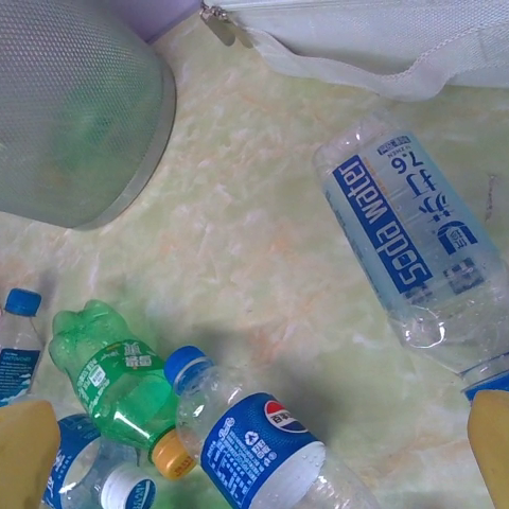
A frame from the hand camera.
- Is the soda bottle at [421, 243] or the bin at [50, 106] located farther from the gripper's fingertips?
[a] the bin
[b] the soda bottle
- a
- which one's farther from the fingertips, the Pepsi bottle at [251, 440] or the white box at [389, 42]?
[a] the Pepsi bottle
[b] the white box
- b
- Name the horizontal side of the gripper, as seen in the picture, where the green bottle at [113, 376] is.
[a] left
[b] right
- a
- For the green bottle at [113, 376] to reach the bin at [50, 106], which vertical direction in the image does it need to move?
[a] up
[b] down
- a
- Does pushing the gripper 8 cm ahead make its fingertips overshoot the green bottle at [113, 376]?
[a] No
[b] Yes
- a
